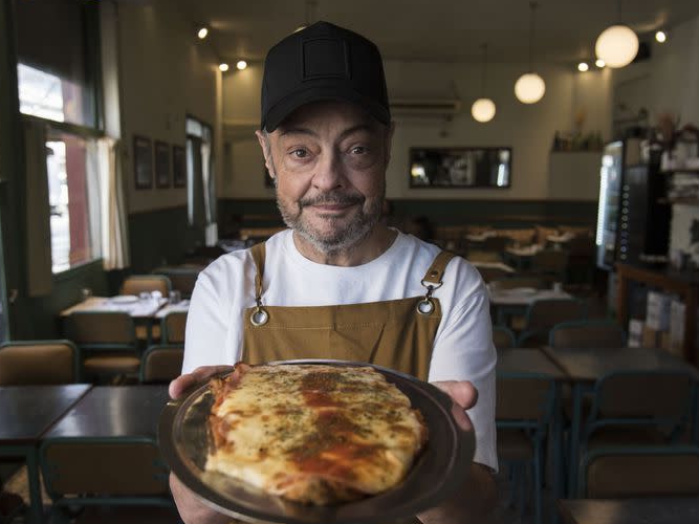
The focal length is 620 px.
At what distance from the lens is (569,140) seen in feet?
40.2

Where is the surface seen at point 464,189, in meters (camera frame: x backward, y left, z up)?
(-12.65, -2.32, 1.47)

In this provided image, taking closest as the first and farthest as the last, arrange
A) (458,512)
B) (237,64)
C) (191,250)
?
(458,512) → (191,250) → (237,64)

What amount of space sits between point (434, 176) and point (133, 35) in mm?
7235

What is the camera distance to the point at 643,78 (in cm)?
986

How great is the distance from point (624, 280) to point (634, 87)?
15.9ft

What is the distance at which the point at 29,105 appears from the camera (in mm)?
4665

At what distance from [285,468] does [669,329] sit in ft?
19.4

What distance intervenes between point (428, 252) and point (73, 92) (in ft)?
17.7

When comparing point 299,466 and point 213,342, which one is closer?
point 299,466

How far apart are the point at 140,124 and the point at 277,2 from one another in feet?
8.08

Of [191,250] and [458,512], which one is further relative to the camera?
[191,250]

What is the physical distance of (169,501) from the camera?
238cm

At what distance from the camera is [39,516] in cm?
249

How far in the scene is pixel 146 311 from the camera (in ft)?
15.8

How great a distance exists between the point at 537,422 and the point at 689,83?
22.7ft

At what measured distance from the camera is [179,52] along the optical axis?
8.39 meters

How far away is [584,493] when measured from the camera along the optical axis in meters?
2.20

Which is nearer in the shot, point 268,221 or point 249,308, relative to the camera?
point 249,308

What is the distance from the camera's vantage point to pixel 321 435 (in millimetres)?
810

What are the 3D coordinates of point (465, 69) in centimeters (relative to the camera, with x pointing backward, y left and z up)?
(-1229, -228, 377)

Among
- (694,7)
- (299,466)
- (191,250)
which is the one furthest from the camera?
(191,250)

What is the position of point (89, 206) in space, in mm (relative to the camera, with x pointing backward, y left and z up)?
(-6016, 2527, 535)
